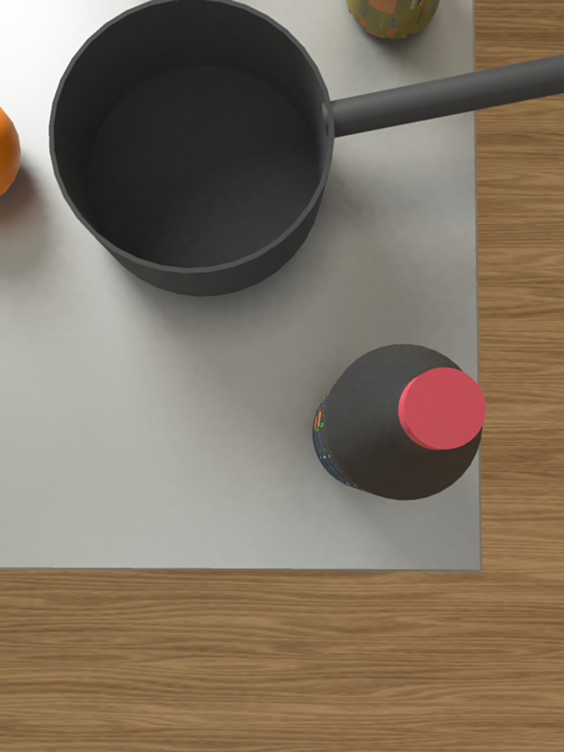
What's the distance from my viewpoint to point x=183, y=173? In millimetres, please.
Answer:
667
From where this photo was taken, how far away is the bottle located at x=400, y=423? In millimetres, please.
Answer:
377
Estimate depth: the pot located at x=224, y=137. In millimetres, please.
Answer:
669
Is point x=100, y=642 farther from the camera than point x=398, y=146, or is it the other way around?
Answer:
point x=100, y=642
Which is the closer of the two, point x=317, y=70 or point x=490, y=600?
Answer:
point x=317, y=70
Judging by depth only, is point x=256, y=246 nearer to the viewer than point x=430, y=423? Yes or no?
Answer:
No
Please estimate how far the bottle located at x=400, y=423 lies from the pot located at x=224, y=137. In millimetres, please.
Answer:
355
